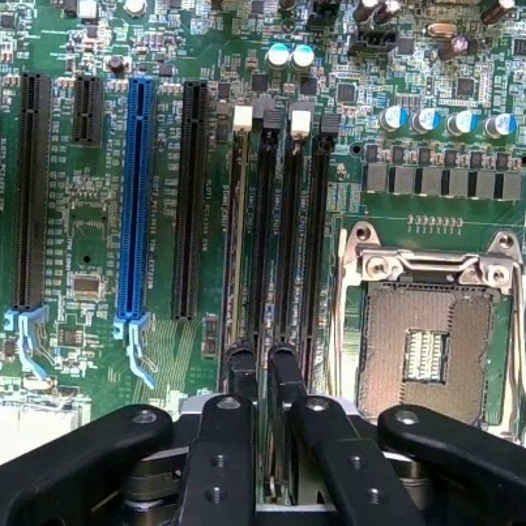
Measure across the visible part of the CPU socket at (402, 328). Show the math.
Actual size ≈ 7.7 cm
Endpoints: (330, 323), (525, 338)
Size in pixels = √((525 − 330)² + (338 − 323)²) = 196 px
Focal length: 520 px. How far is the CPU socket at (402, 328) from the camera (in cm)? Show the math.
Depth = focal length × actual size ÷ size in pixels = 520 × 7.7 ÷ 196 = 20.4 cm
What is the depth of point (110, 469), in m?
0.09
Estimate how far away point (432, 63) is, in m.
0.20
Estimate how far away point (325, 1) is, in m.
0.18
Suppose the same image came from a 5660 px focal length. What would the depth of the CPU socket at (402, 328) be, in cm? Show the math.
Depth = focal length × actual size ÷ size in pixels = 5660 × 7.7 ÷ 196 = 222.4 cm
